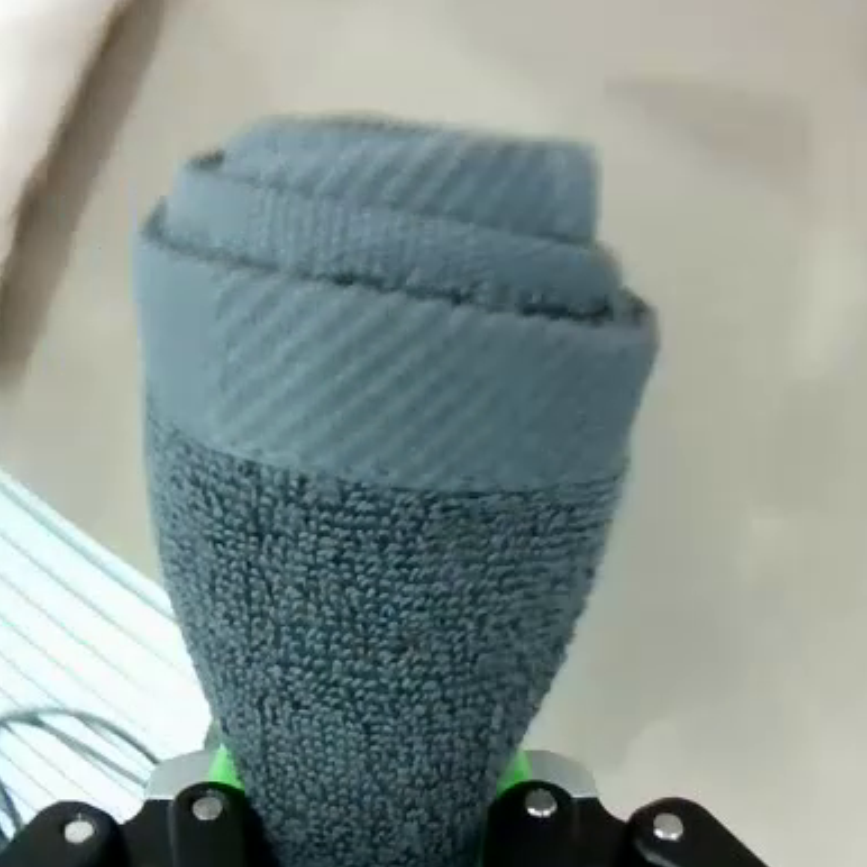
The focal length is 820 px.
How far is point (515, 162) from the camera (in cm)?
7.7
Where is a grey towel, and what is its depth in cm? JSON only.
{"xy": [400, 347], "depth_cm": 7.5}
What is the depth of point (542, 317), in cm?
7.8
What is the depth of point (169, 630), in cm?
48.3
